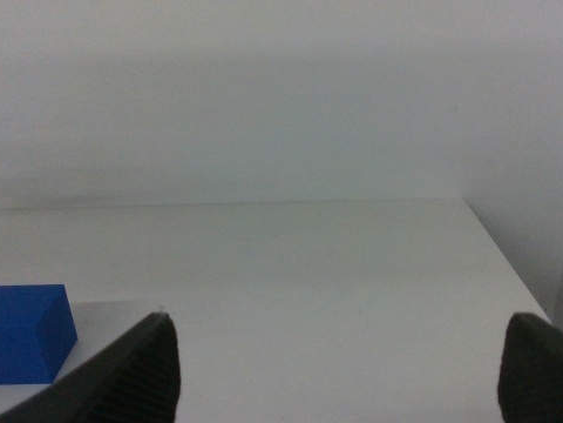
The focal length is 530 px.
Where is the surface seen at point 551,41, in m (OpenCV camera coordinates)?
(0.305, -0.191, 0.589)

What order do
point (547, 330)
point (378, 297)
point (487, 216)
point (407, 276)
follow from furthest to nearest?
point (487, 216) → point (407, 276) → point (378, 297) → point (547, 330)

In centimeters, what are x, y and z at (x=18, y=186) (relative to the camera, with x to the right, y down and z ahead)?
(-31.9, -3.1, 66.0)

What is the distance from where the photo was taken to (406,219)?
0.617 m

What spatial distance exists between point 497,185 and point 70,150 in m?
0.525

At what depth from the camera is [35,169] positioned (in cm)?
65.2

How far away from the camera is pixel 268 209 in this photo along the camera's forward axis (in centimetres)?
65.3

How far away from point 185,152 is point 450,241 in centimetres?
32.4

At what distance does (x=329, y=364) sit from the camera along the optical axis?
388 millimetres

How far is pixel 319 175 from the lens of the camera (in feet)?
2.152

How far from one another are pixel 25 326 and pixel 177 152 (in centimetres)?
32.4

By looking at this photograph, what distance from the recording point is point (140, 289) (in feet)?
1.609

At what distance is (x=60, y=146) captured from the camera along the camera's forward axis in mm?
640

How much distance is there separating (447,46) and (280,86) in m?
0.192

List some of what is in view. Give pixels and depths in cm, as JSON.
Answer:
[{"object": "blue cube", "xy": [18, 335], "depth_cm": 35.9}]

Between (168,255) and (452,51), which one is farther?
(452,51)

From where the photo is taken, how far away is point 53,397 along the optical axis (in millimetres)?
83
